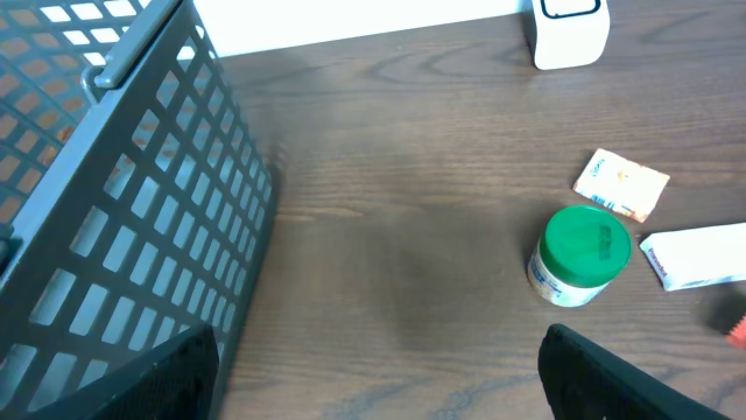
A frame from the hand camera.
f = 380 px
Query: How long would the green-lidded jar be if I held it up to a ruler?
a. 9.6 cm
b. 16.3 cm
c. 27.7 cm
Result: a
